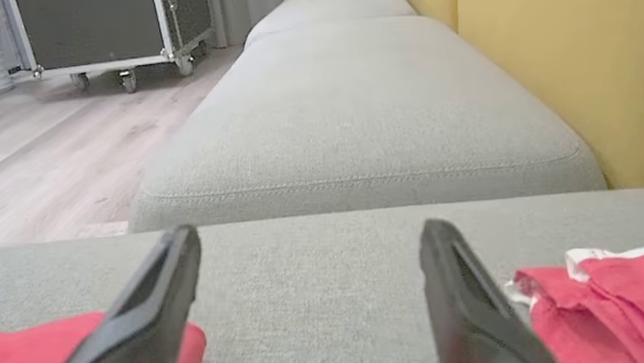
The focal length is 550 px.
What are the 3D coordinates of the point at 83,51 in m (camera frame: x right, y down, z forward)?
(-1.158, -0.632, 2.614)

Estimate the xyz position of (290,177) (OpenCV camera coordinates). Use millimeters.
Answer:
(-36, -4, 613)

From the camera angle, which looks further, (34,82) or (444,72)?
(34,82)

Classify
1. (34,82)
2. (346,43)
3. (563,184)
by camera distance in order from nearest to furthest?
(563,184)
(346,43)
(34,82)

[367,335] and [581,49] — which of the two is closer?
[367,335]

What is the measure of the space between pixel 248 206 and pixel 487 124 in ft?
0.979

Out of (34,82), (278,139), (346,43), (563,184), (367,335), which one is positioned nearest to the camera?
(367,335)

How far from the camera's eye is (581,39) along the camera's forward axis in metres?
0.698

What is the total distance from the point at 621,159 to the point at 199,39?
110.94 inches

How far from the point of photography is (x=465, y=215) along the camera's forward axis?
42.1 cm

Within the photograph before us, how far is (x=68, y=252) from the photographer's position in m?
0.432

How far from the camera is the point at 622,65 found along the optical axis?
23.63 inches

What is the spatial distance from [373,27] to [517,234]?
1.026 metres

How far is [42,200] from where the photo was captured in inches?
60.19

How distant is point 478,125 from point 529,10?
0.359 metres

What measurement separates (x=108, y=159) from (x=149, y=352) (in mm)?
1849

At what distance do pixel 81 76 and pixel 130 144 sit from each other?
1.477 m

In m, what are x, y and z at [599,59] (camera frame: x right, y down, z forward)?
(0.327, -0.144, 0.655)

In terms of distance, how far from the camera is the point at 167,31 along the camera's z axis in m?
2.574

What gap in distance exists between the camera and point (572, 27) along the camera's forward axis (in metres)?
0.726

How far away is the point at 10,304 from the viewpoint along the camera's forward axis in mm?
352

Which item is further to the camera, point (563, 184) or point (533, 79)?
point (533, 79)

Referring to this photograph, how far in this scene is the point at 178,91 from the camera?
261.7cm
